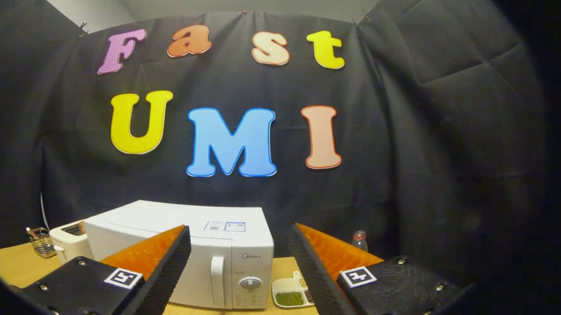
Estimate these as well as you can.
Question: The small white dish at 290,294 — depth?
[A] 1.466 m
[B] 0.776 m
[C] 0.411 m
Answer: C

Question: The white microwave at 212,252 — depth?
[A] 0.454 m
[B] 1.065 m
[C] 0.297 m
[D] 0.696 m
Answer: C

Question: The bottle at 359,241 — depth?
[A] 0.621 m
[B] 0.404 m
Answer: B

Question: The round knob at 249,283 — depth?
[A] 0.150 m
[B] 0.303 m
[C] 0.609 m
Answer: B

Question: The spot at pixel 324,143 — depth?
[A] 0.825 m
[B] 1.569 m
[C] 0.434 m
Answer: A

Question: The spot at pixel 362,210 — depth?
[A] 0.375 m
[B] 0.783 m
[C] 1.635 m
[D] 0.179 m
Answer: B

